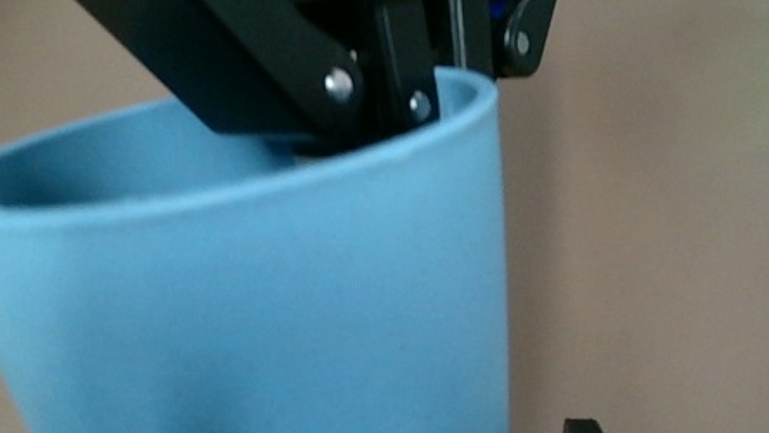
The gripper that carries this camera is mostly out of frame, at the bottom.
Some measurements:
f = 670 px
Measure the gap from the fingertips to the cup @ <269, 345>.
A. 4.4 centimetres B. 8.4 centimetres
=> B
